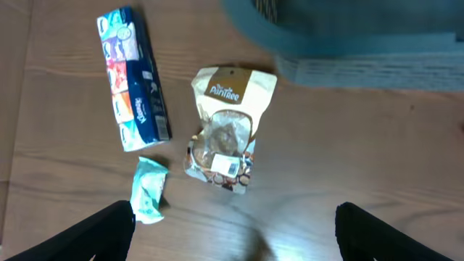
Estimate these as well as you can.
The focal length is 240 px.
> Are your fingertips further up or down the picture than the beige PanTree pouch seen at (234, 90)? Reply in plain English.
The fingertips are further down in the picture.
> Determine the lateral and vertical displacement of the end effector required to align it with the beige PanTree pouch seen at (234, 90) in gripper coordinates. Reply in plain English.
Aligning the claw with the beige PanTree pouch seen at (234, 90) in the gripper's frame takes 0.1 cm to the right and 4.2 cm down.
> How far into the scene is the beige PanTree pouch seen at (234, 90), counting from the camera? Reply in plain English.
The distance from the camera to the beige PanTree pouch comes out to 40.0 cm.
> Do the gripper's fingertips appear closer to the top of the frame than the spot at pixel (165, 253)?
Yes.
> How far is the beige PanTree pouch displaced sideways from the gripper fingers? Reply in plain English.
Measured sideways from the fingers, the position of the beige PanTree pouch is 0.1 cm to the right.
